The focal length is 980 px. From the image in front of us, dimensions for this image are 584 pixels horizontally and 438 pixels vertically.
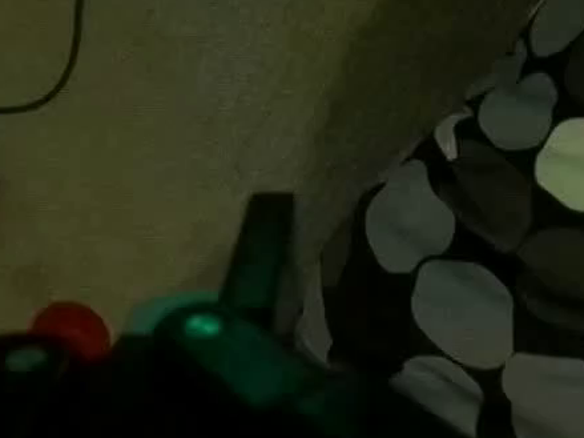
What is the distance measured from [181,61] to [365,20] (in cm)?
25.6

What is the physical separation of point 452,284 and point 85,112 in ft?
2.860

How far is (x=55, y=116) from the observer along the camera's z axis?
1.378 metres

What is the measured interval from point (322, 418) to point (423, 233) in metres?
0.542

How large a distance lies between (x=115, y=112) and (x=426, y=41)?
1.448 feet

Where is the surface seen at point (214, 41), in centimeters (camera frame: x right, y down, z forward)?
(-10.0, -23.4, 128.3)

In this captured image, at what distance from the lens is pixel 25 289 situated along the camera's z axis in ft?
4.959

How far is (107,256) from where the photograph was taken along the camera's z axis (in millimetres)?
1457

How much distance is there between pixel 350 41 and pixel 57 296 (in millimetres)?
601

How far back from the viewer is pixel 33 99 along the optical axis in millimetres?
1374

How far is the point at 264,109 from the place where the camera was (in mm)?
1308

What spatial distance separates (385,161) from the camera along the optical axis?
130.1 cm

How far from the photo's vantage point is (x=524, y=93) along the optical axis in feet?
1.751

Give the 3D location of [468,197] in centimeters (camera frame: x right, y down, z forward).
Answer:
(10.8, -1.3, 58.7)

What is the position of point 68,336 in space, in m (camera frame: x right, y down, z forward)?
(-0.325, 0.169, 1.490)

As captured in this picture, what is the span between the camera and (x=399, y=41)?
1228 mm

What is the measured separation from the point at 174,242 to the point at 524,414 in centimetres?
89.6

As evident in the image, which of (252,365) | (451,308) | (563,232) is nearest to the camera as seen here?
(252,365)

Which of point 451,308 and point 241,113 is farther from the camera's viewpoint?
point 241,113

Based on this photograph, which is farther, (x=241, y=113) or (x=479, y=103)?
(x=241, y=113)

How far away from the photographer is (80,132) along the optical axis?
1380 mm

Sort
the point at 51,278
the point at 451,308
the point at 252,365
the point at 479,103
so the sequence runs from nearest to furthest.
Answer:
the point at 252,365 → the point at 479,103 → the point at 451,308 → the point at 51,278

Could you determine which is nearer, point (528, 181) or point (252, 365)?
point (252, 365)
